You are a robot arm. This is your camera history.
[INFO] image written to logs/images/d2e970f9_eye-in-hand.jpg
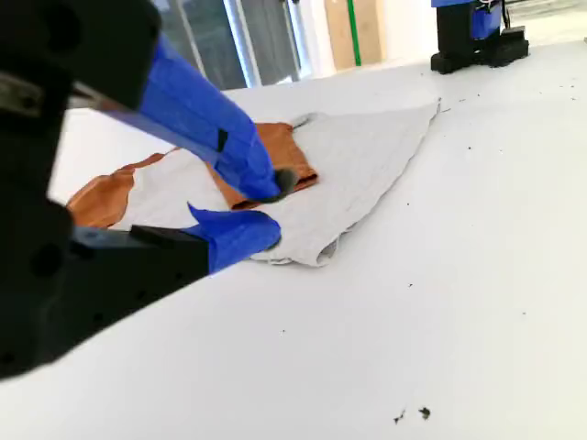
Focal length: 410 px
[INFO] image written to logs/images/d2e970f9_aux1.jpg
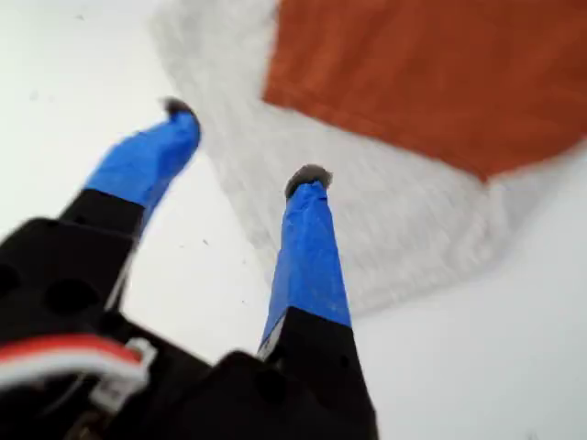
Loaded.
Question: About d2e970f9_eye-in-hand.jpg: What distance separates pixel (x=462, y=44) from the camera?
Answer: That's 55.3 centimeters.

